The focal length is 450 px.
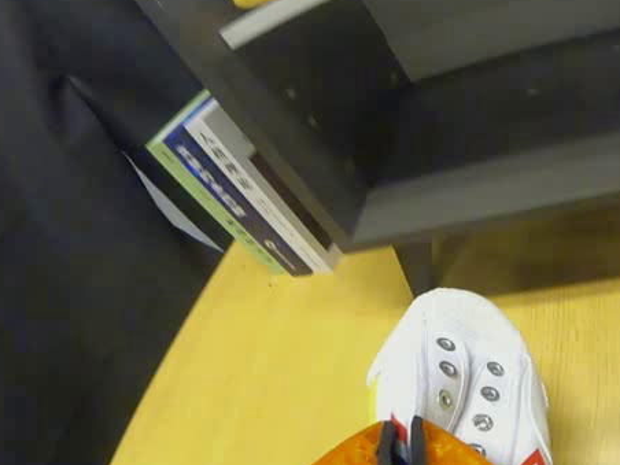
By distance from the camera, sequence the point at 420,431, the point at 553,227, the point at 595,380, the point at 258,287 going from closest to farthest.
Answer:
the point at 420,431, the point at 595,380, the point at 553,227, the point at 258,287

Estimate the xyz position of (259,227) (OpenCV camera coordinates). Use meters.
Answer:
(-0.060, -0.008, 0.530)

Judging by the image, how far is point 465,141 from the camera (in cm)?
37.6

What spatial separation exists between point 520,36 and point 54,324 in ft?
2.823

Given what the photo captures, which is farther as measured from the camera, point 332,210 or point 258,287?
point 258,287

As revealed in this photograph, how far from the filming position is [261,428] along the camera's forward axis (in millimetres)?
418

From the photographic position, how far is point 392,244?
0.338 meters

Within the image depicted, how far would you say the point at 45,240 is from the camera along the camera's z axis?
68.7 cm

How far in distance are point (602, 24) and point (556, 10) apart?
2.39 inches

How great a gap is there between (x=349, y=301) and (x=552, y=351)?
23.7 centimetres

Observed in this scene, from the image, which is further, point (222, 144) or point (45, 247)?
point (45, 247)

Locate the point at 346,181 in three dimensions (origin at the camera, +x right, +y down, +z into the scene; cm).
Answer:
(2.9, -4.9, 37.5)

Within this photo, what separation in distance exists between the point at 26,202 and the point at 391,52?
2.102ft

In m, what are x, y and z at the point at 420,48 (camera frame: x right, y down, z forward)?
(0.130, -0.275, 0.525)

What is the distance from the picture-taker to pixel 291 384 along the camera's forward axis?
443 mm

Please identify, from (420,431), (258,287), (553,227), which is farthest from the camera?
(258,287)

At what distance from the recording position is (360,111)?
425mm

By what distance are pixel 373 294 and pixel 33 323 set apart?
1.924ft

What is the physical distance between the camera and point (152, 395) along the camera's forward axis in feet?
1.862

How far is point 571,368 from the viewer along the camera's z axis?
0.934ft

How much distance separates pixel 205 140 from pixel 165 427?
39.5 centimetres

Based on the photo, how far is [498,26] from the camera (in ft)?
1.518
